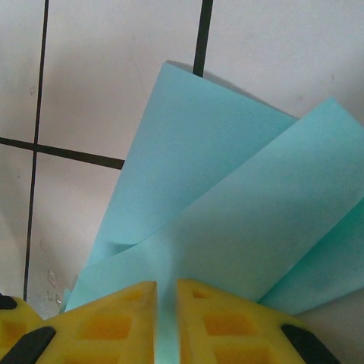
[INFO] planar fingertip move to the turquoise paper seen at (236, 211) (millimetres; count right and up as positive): (19, 28)
